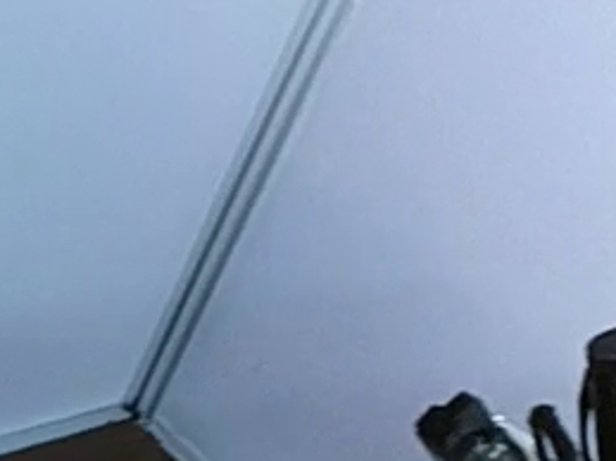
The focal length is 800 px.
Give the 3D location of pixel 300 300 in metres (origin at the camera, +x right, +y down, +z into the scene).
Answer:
(-0.007, 0.071, 0.815)

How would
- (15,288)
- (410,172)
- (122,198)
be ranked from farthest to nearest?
1. (410,172)
2. (122,198)
3. (15,288)

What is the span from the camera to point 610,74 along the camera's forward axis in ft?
2.224

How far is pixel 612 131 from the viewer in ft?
2.221

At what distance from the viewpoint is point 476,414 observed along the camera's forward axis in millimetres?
293

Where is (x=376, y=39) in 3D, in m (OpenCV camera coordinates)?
(0.071, -0.189, 0.782)

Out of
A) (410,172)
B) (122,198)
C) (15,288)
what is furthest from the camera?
(410,172)

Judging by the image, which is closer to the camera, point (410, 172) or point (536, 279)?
point (536, 279)

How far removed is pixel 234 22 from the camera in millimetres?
716

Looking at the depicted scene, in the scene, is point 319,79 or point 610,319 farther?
point 319,79

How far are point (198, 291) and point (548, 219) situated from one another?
37.3cm

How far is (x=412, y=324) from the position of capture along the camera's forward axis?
2.501 feet

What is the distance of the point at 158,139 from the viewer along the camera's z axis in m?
0.706

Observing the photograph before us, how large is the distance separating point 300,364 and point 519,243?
0.257 meters

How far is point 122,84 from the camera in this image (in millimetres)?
635

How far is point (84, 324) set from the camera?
74.8cm

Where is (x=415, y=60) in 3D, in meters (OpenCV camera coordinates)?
(0.106, -0.164, 0.764)

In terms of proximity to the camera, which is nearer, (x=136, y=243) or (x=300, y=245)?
(x=136, y=243)

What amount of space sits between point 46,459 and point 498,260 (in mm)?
464

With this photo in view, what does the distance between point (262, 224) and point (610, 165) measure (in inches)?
14.09

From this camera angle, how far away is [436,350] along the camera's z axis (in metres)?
0.751

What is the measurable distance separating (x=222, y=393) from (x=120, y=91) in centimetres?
37.1

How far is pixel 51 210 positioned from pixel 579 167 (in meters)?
0.458
